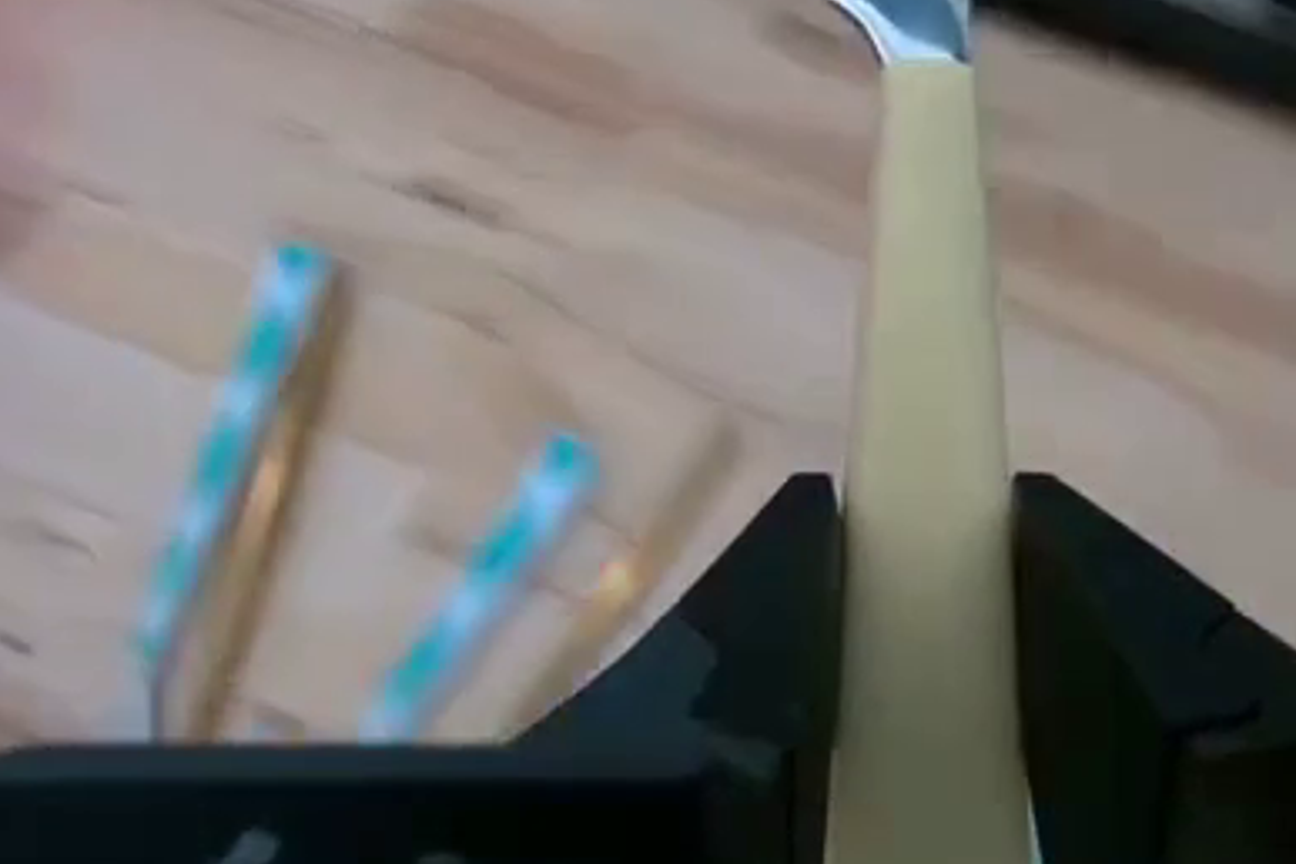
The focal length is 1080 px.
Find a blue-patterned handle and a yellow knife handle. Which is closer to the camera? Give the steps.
Blue-patterned handle: at (299, 269), depth ~ 33.4 cm
Yellow knife handle: at (925, 852), depth ~ 8.9 cm
Depths: 8.9 < 33.4
Closer: yellow knife handle
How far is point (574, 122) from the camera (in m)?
0.367
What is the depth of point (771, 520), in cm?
9.2
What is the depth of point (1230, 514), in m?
0.316
